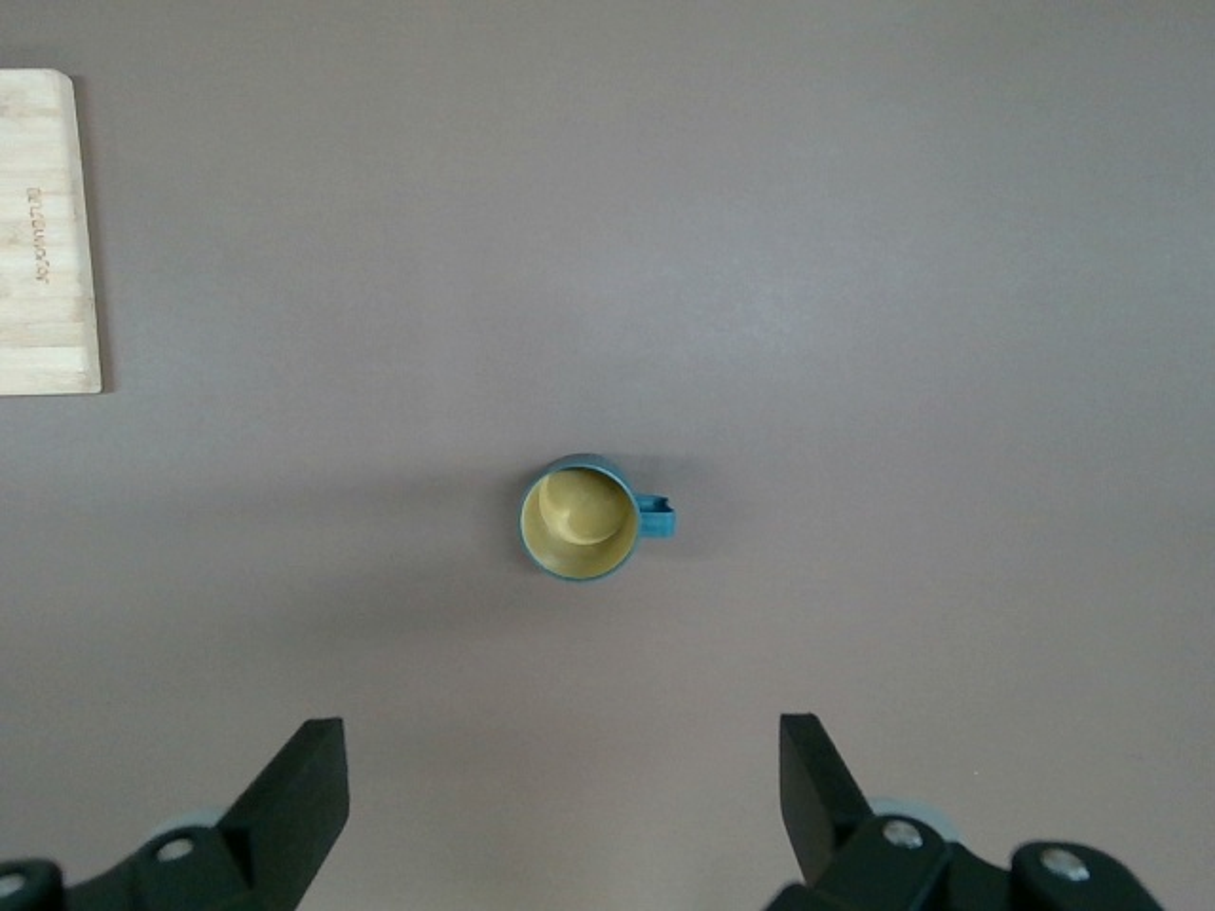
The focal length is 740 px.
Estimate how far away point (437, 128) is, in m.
0.553
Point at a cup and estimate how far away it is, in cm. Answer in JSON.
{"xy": [583, 520], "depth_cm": 57.8}
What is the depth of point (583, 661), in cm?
59.5
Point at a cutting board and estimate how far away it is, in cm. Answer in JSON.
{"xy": [48, 308], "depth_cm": 55.5}
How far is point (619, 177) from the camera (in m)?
0.556
